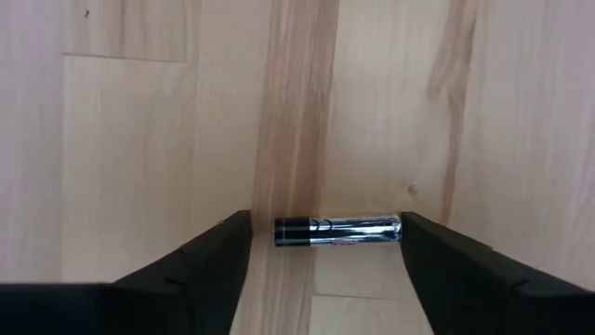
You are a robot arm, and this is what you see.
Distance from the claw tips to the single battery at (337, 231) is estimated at 1.0 cm.
